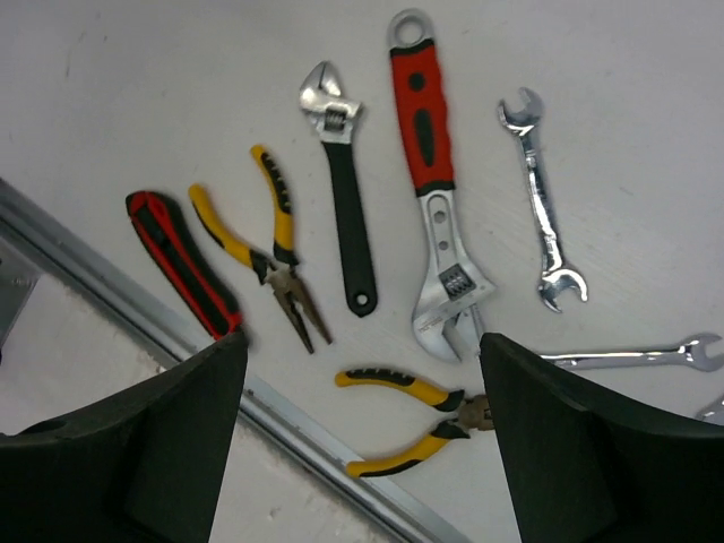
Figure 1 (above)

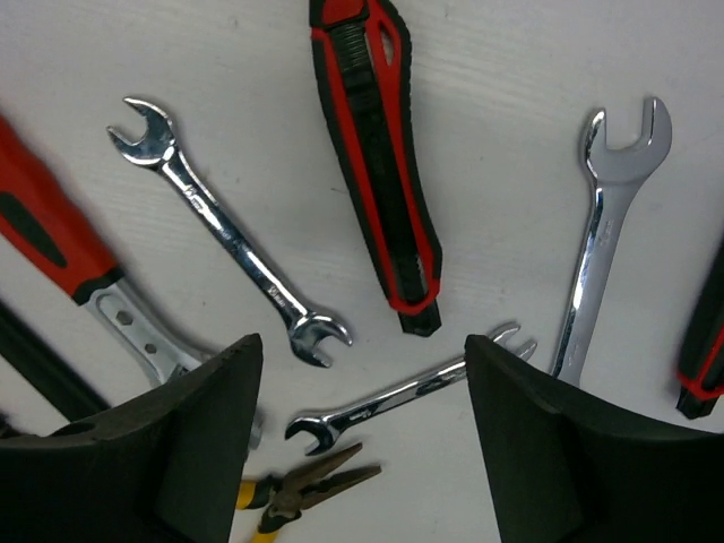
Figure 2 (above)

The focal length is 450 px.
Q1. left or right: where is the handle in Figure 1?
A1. left

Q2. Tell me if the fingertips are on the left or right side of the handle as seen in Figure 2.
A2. right

